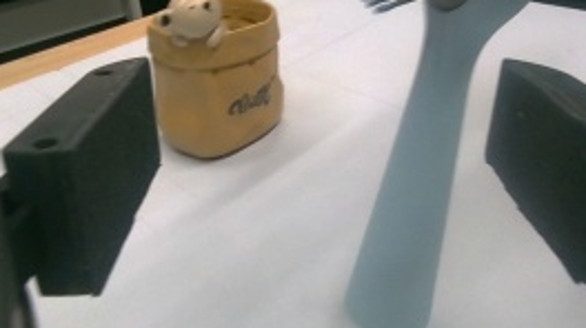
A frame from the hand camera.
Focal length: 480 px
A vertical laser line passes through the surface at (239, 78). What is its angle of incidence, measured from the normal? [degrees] 85
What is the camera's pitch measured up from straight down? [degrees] 52
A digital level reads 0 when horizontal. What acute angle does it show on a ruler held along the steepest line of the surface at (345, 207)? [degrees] 0
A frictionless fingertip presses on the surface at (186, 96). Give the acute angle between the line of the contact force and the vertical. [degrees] 83
